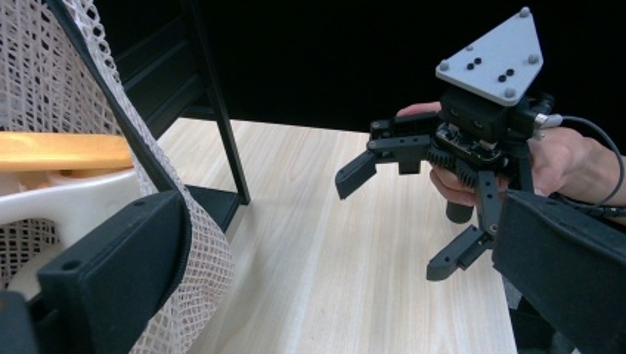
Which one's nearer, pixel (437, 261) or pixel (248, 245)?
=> Closer: pixel (437, 261)
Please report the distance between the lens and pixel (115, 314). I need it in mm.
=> Roughly 60 millimetres from the viewpoint.
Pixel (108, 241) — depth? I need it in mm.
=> I'd say 61 millimetres.
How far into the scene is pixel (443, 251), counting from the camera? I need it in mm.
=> 188 millimetres.
